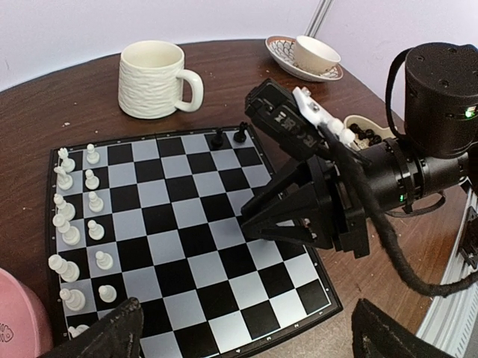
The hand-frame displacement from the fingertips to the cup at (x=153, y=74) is 12.0 centimetres to the left, 9.9 centimetres up and 25.1 centimetres forward.
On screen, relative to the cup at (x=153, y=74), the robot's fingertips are lower.
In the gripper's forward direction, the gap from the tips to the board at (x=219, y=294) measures 9.5 centimetres.
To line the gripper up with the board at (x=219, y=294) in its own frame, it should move 2.6 centimetres to the left and 9.5 centimetres down.
